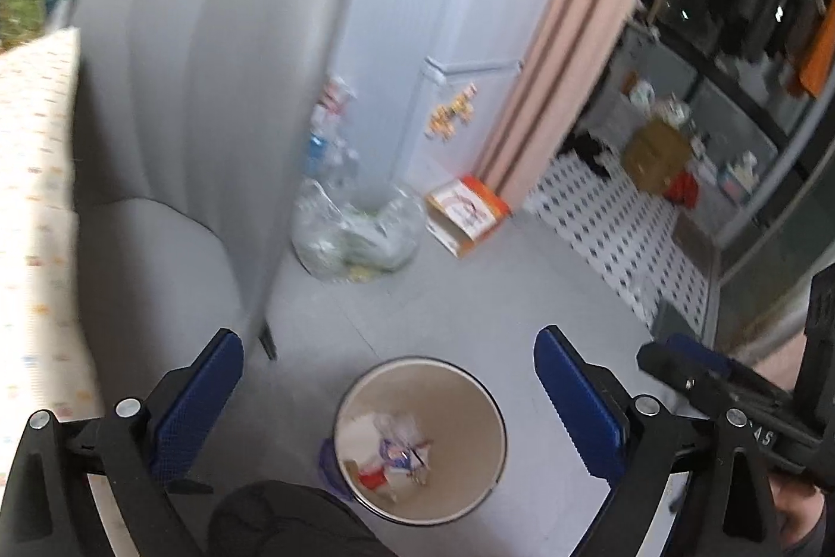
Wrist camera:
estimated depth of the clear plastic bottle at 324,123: 97.8 centimetres
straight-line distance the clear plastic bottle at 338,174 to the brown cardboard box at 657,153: 208.1 centimetres
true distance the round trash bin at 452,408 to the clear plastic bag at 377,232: 50.3 centimetres
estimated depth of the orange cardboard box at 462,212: 120.0 centimetres
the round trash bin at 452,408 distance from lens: 54.4 centimetres
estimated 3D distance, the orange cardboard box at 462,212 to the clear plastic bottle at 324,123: 53.6 centimetres
